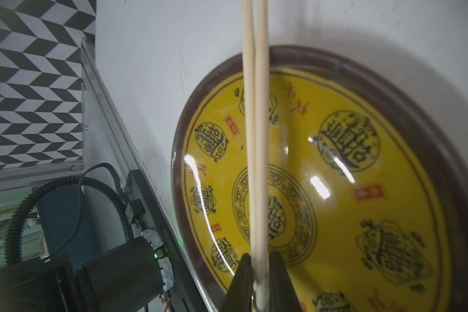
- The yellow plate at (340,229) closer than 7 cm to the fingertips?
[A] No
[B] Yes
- B
